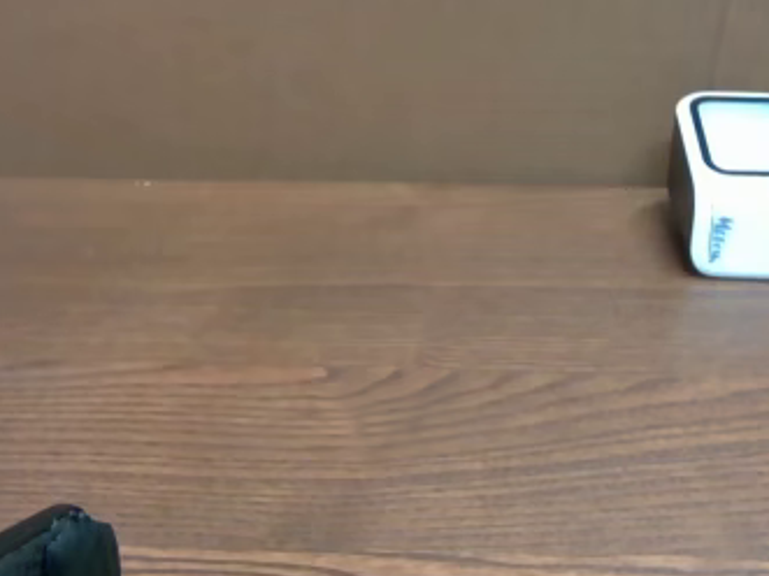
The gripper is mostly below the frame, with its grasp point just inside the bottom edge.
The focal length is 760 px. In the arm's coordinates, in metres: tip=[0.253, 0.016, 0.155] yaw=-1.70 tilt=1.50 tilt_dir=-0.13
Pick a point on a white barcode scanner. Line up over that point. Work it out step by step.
White barcode scanner: at (751, 189)
Spot straight below the gripper: below the image
Gap right in the image ≈ 0.184 m
Gap up in the image ≈ 0.373 m
Image right, in the arm's axes = (cos(yaw), sin(yaw)) = (cos(-1.70), sin(-1.70)) = (-0.129, -0.992)
Image up, in the arm's axes = (-sin(yaw), cos(yaw)) = (0.992, -0.129)
Move = gap right × image right + gap up × image up = 0.184 × (-0.129, -0.992) + 0.373 × (0.992, -0.129) = (0.346, -0.231) m
Target = tip + move = (0.253, 0.016) + (0.346, -0.231) = (0.599, -0.215) m
Length of the move = √(0.346² + (-0.231)²) = 0.416 m
Lined up to begin with (within 0.02 m)? 0.416 ≥ 0.02, so no
